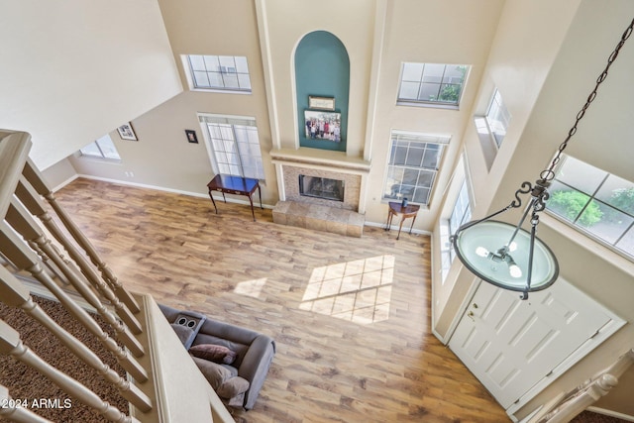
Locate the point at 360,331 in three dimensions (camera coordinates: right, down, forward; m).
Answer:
(0.64, 1.78, 4.37)

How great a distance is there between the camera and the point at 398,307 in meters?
4.69

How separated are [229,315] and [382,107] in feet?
13.4

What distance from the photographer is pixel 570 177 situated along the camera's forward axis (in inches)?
96.2

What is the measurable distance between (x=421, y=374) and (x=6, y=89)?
5.63 meters

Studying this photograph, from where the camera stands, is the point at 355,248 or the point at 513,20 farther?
the point at 355,248

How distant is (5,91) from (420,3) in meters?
4.73

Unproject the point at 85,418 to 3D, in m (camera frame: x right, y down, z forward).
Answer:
(-1.16, 1.04, 1.47)

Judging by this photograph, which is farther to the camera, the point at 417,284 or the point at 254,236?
the point at 254,236

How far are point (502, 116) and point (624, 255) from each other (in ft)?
6.62

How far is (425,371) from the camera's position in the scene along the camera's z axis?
12.8ft

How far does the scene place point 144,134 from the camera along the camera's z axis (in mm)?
6215

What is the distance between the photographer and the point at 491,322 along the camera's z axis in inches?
134

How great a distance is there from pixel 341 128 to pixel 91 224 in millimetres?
5523

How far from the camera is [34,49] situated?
3.05 meters

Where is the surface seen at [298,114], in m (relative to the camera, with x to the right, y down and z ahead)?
(-0.33, -1.74, 5.27)

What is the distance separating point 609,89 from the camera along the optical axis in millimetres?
1980

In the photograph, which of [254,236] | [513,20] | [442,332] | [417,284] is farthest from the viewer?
[254,236]

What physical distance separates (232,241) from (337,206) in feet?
7.29

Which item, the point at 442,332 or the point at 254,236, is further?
the point at 254,236

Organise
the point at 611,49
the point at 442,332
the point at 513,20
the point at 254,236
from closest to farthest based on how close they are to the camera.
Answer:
the point at 611,49, the point at 513,20, the point at 442,332, the point at 254,236

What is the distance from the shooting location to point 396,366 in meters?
3.97

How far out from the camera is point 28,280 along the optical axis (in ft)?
6.53
